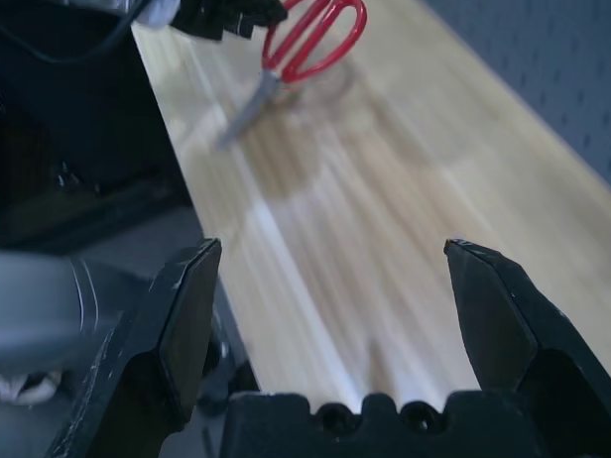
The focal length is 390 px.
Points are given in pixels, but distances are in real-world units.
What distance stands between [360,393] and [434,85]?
26.9 cm

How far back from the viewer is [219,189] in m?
0.32

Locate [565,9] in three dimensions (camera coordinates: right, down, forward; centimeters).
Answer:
(17.7, -15.0, 26.8)

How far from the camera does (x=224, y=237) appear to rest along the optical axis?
0.975ft

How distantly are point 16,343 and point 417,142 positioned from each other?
348 millimetres

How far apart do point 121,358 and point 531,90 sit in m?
0.36

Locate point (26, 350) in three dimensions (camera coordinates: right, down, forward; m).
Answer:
(-0.214, 0.093, 0.298)

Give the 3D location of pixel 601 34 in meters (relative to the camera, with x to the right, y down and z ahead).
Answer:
(0.190, -0.125, 0.254)

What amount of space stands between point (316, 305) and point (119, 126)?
2.611 ft

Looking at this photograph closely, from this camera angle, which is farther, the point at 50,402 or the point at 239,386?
the point at 50,402

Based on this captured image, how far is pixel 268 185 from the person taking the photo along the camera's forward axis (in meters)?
0.32

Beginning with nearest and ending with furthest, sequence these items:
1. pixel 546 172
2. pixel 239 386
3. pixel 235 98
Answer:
pixel 546 172 < pixel 235 98 < pixel 239 386

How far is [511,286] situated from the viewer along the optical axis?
0.09 meters

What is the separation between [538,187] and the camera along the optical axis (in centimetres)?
29.7

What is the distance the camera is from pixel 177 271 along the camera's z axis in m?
0.10

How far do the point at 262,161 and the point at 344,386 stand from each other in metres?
0.18

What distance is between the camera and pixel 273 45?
15.17 inches

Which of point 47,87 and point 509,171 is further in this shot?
point 47,87

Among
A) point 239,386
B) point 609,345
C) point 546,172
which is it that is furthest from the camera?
point 239,386

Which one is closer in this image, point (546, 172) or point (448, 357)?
point (448, 357)

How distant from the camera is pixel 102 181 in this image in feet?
3.26

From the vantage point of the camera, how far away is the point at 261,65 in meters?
0.36

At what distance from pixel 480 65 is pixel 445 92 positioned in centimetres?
4.7
